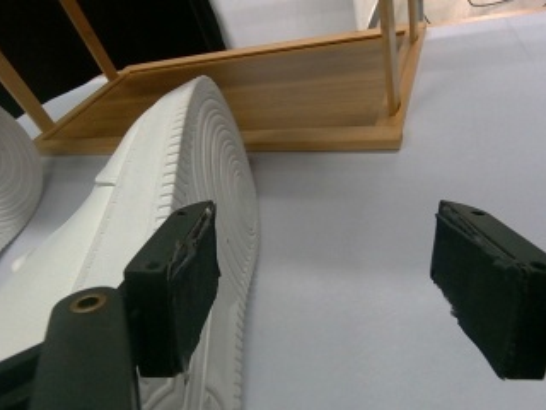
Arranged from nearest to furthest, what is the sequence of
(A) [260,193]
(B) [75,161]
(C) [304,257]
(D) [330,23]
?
(C) [304,257]
(A) [260,193]
(B) [75,161]
(D) [330,23]

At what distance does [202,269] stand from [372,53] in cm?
37.5

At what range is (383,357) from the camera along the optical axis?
0.17 m

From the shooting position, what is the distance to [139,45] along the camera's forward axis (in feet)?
4.99

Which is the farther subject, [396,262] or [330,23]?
[330,23]

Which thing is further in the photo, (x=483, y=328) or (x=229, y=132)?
(x=229, y=132)

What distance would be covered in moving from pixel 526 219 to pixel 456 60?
0.21 metres

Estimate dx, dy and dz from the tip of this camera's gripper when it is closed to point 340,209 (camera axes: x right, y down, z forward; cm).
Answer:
(3.1, -0.3, 14.0)

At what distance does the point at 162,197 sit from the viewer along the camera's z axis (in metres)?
0.15

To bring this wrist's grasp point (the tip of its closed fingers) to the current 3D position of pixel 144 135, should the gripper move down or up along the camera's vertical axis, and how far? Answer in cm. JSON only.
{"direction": "up", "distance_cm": 4.0}

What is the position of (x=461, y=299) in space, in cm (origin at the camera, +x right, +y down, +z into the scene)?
(4.2, 2.1, 8.0)

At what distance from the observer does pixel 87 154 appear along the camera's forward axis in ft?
1.41

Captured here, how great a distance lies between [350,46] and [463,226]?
1.294 ft

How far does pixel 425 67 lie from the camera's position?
1.148 ft

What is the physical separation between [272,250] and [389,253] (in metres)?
0.07

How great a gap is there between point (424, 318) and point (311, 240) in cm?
8.5

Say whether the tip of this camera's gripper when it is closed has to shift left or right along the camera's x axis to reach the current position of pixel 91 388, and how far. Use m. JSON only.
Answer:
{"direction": "left", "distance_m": 0.039}

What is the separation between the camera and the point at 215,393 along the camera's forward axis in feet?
0.51

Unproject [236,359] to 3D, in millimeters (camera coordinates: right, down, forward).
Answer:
(-18, 75, 182)

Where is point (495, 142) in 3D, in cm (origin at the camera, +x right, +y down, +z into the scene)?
(15.7, -4.4, 25.2)

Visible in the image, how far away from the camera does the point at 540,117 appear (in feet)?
0.84

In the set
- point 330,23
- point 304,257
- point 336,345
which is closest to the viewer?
point 336,345

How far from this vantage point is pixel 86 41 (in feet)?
1.80

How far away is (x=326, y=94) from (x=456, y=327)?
25.2cm

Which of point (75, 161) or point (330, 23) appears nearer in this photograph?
point (75, 161)

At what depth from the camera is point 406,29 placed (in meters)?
0.40

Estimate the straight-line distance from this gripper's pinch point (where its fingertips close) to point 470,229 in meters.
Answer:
0.04
